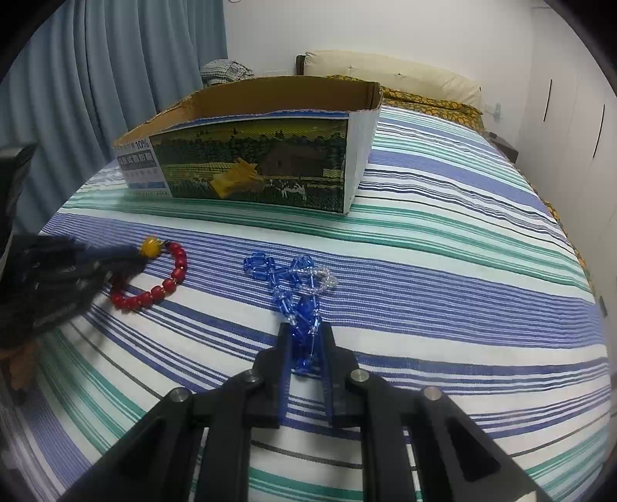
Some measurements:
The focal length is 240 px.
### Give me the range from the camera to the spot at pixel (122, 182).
around 28.3 centimeters

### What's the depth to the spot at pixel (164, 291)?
around 14.3 centimeters

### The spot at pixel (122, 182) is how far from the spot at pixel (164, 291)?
around 28.5 centimeters

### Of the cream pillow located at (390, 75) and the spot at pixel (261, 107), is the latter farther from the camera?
no

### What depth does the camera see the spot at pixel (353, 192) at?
around 18.0 centimeters

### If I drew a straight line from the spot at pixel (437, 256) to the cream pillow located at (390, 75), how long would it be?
around 216.1 centimeters

